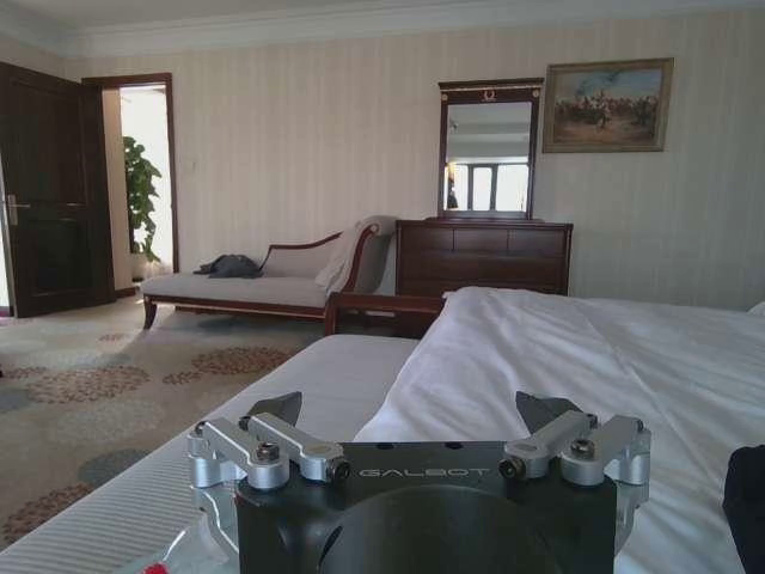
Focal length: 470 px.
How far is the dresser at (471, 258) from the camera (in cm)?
307.1
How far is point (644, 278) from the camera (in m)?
3.34
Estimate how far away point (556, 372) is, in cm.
81.5
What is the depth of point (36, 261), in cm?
379.9
